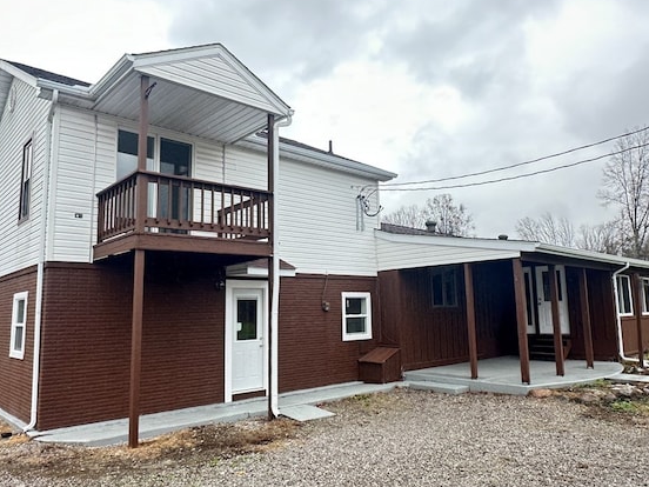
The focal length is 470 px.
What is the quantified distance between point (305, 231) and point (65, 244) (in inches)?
185

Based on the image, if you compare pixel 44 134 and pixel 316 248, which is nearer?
pixel 44 134

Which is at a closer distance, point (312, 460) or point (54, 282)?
point (312, 460)

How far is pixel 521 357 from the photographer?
901cm

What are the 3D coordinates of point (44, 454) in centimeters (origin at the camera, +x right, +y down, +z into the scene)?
(-343, 258, 578)

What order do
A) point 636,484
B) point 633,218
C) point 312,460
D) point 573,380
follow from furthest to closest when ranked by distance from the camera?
point 633,218 → point 573,380 → point 312,460 → point 636,484

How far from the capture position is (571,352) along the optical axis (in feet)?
41.5

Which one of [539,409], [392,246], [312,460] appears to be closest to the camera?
[312,460]

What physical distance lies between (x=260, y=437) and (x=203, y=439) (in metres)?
0.77

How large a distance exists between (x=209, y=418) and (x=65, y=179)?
14.1 feet

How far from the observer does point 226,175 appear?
9110 mm

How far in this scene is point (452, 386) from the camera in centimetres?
972

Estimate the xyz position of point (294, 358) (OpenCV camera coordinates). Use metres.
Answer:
(-0.61, 2.35, 9.64)

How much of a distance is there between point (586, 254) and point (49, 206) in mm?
10517

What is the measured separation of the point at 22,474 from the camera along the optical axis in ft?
16.8

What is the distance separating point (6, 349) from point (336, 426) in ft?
20.2

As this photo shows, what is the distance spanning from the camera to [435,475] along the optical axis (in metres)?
4.91

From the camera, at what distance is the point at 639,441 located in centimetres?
607

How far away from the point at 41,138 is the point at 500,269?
39.1 ft

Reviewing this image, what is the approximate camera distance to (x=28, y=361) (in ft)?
23.6

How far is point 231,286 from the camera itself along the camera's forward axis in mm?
8753

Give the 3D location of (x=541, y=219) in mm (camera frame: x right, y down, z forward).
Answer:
(17431, -1930, 37575)

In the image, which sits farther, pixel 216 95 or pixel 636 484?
pixel 216 95
